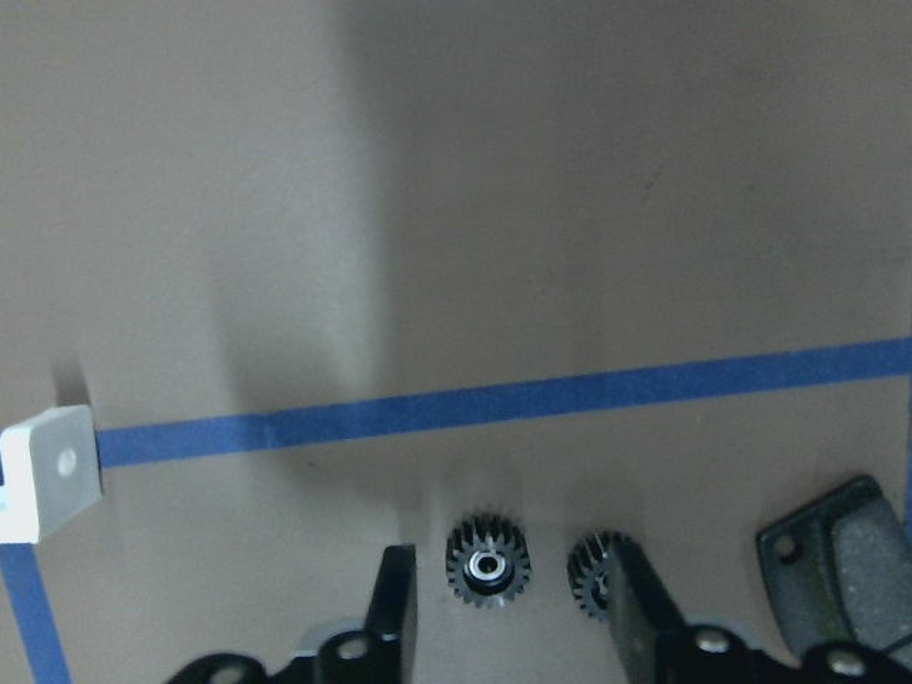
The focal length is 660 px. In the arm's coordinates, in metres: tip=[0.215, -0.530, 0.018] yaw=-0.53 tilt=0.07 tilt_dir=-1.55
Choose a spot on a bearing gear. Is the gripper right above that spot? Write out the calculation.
Bearing gear: at (485, 566)
Where the gripper would land: (506, 559)
Offset right in the picture ≈ -0.006 m
Offset up in the picture ≈ -0.002 m
Picture right, in the arm's axes = (cos(yaw), sin(yaw)) = (cos(-0.53), sin(-0.53)) = (0.863, -0.506)
Picture up, in the arm's axes = (-sin(yaw), cos(yaw)) = (0.506, 0.863)
Move = offset right × picture right + offset up × picture up = -0.006 × (0.863, -0.506) + (-0.002) × (0.506, 0.863) = (-0.006, 0.001) m
Target = tip + move = (0.215, -0.530) + (-0.006, 0.001) = (0.209, -0.529) m
Length of the move = √((-0.006)² + 0.001²) = 0.006 m
Lined up (within 0.02 m)? 0.006 < 0.02, so yes
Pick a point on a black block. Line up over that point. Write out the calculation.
Black block: at (834, 547)
Where the gripper would land: (506, 559)
Offset right in the picture ≈ 0.085 m
Offset up in the picture ≈ 0.001 m
Picture right, in the arm's axes = (cos(yaw), sin(yaw)) = (cos(-0.53), sin(-0.53)) = (0.863, -0.506)
Picture up, in the arm's axes = (-sin(yaw), cos(yaw)) = (0.506, 0.863)
Move = offset right × picture right + offset up × picture up = 0.085 × (0.863, -0.506) + 0.001 × (0.506, 0.863) = (0.074, -0.042) m
Target = tip + move = (0.215, -0.530) + (0.074, -0.042) = (0.289, -0.572) m
Length of the move = √(0.074² + (-0.042)²) = 0.085 m
Lined up already (within 0.02 m)? 0.085 ≥ 0.02, so no
